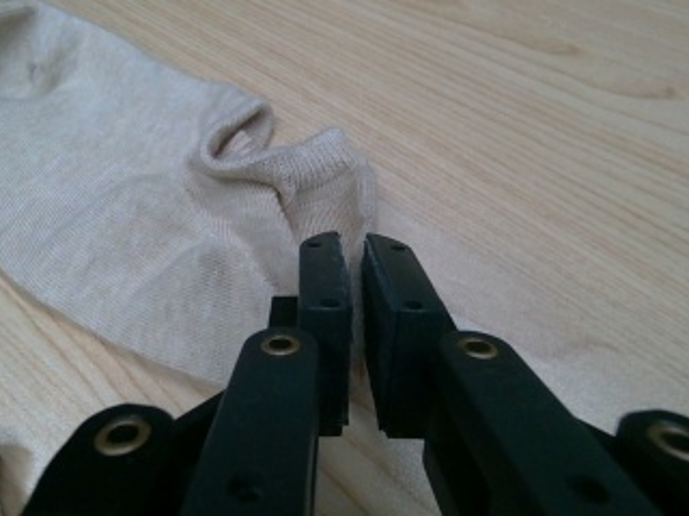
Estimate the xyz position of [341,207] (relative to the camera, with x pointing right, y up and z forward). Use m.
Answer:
(-0.001, 0.012, 0.113)

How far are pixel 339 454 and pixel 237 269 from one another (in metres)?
0.045

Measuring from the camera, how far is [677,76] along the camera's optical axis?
16.4 centimetres

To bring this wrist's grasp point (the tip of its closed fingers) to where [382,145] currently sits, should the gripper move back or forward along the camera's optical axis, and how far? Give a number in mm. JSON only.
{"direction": "forward", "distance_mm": 30}

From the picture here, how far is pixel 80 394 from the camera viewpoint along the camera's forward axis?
0.103 metres

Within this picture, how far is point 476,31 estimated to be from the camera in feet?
0.560

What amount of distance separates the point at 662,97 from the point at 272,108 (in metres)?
0.126

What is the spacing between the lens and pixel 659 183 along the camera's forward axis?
14.1 centimetres

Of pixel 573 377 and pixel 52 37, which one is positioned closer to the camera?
pixel 573 377

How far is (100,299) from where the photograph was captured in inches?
3.82

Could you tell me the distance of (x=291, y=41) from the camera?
0.165 meters

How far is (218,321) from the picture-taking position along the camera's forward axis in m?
0.095

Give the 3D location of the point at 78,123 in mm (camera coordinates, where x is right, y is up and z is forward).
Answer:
(-77, 39, 130)

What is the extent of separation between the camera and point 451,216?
13.2 centimetres

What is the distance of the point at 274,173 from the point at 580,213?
0.281 ft

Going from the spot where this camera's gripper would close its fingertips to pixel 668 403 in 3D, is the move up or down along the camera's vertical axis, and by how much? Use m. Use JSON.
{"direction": "down", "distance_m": 0.024}

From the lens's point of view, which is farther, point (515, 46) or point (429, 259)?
point (515, 46)

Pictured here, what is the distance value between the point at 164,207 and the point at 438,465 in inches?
3.17

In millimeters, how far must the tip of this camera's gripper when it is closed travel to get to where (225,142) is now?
53

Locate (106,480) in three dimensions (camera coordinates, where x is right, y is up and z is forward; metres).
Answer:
(-0.027, -0.025, 0.050)

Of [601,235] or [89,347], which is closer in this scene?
[89,347]

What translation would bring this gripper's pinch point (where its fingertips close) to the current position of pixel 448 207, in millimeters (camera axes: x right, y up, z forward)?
(28, 23, 20)

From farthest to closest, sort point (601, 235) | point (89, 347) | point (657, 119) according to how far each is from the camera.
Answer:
1. point (657, 119)
2. point (601, 235)
3. point (89, 347)

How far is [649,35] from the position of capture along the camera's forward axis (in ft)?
0.569

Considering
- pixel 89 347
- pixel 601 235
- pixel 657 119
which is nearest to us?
pixel 89 347

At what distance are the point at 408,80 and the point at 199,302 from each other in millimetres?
105
